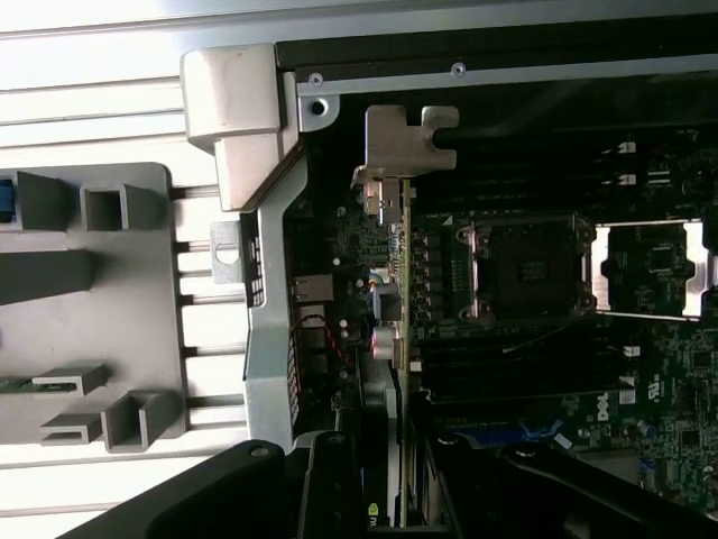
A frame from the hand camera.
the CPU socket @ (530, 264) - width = 0.082 meters
